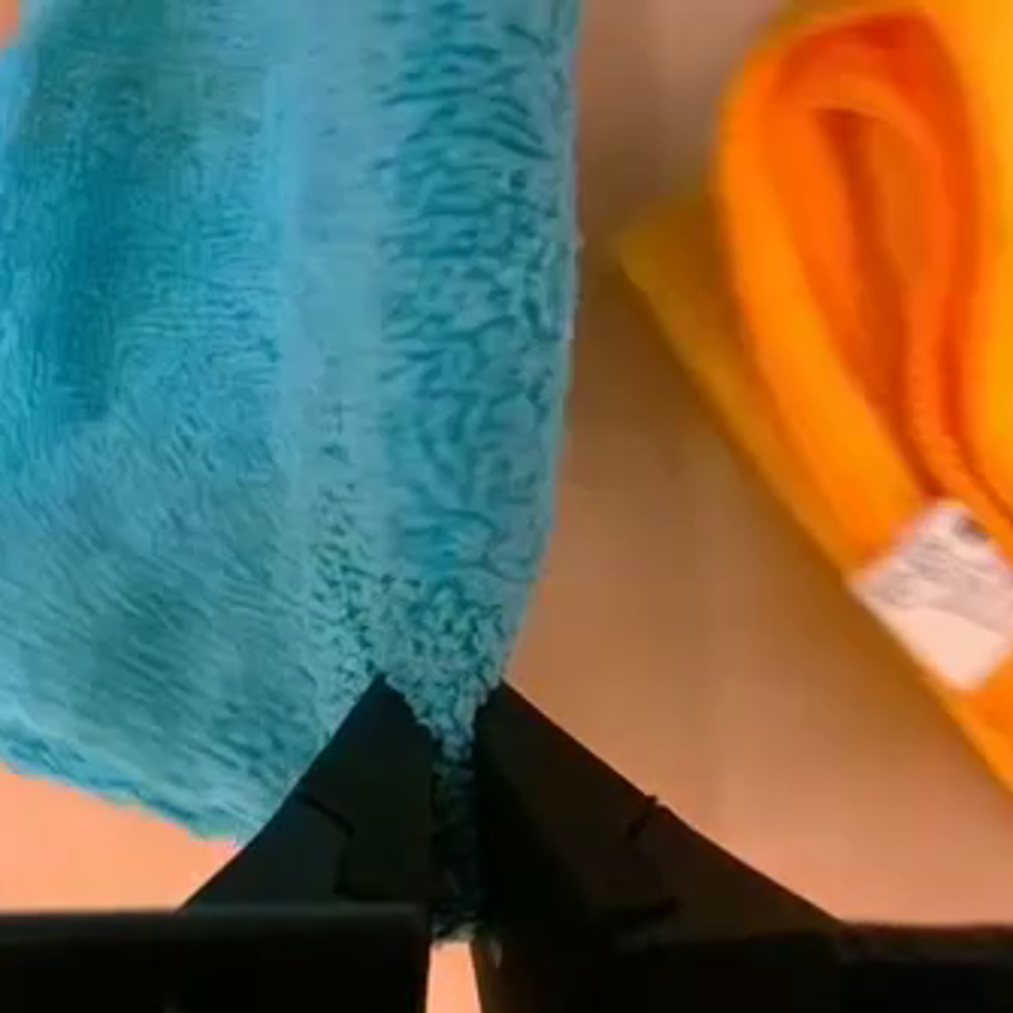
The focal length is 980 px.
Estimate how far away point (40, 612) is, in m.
0.167
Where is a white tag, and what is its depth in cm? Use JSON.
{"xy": [944, 591], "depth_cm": 14.0}
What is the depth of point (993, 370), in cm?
14.1
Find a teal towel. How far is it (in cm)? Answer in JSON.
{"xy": [219, 527], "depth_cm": 15.8}
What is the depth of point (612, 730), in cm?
17.2
